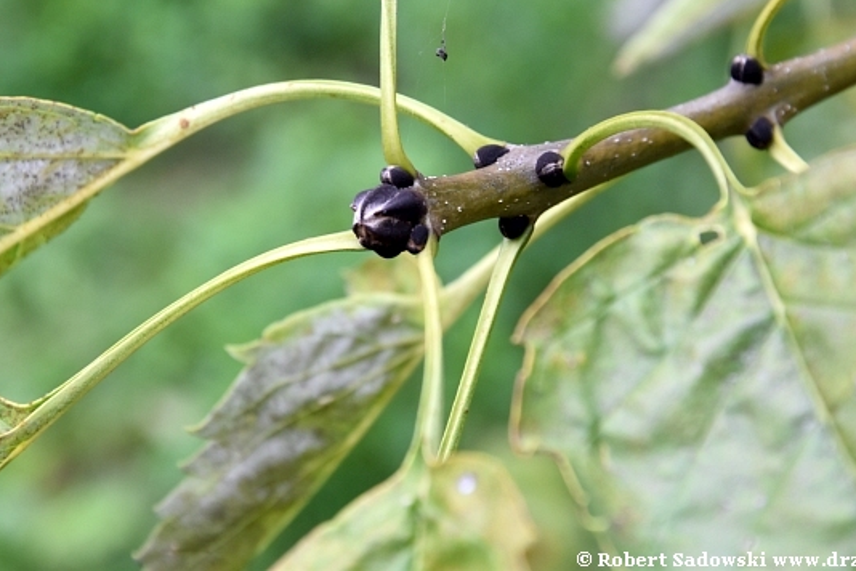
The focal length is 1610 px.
Query: Estimate the distance from the camera to the leaf petiole at (x=164, y=321). Use a full sentence.
Result: From where the picture was taken, the leaf petiole at (x=164, y=321) is about 222mm away.
Query: Quick one: depth of the spot at pixel (x=258, y=459)? Use a full sentence.
Result: The spot at pixel (x=258, y=459) has a depth from the camera of 265mm.
Query: Please report the distance between the lens and the curved petiole at (x=295, y=92). Use a full sentence.
Result: The distance between the camera and the curved petiole at (x=295, y=92) comes out to 239mm.
Query: Would you say the spot at pixel (x=690, y=417) lies more than 400mm from where the camera is?
Result: No
Query: Tell me how far it is between the leaf petiole at (x=164, y=321) and the curved petiole at (x=295, y=92). Use a full sentence.
Result: The curved petiole at (x=295, y=92) lies at a distance from the leaf petiole at (x=164, y=321) of about 40mm.
Query: What distance separates the spot at pixel (x=690, y=417) from the spot at pixel (x=398, y=218)? Use a full sentence.
Result: The spot at pixel (x=690, y=417) and the spot at pixel (x=398, y=218) sit about 49mm from each other.
